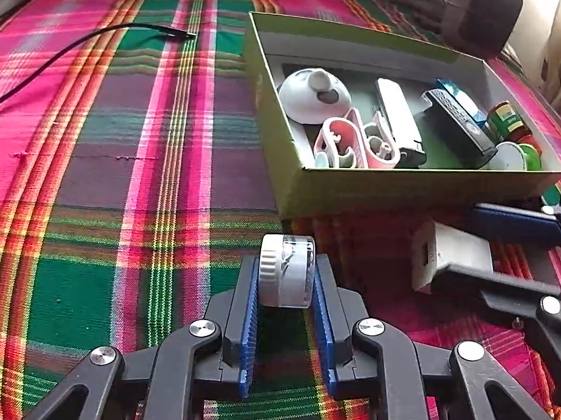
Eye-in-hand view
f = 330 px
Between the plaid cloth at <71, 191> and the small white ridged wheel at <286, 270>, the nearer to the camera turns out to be the small white ridged wheel.
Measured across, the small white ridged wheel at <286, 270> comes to 0.02 meters.
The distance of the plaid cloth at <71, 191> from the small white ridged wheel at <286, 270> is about 0.11 meters.
